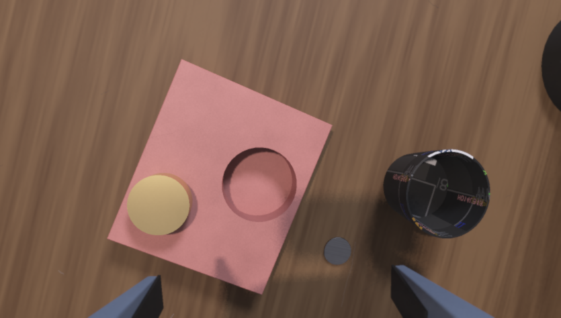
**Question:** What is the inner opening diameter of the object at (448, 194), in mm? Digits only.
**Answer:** 53

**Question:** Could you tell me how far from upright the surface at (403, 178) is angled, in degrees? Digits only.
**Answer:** 4

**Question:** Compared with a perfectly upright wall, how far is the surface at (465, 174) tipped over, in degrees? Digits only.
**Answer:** 5

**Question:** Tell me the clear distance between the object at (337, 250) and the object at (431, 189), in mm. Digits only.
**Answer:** 41

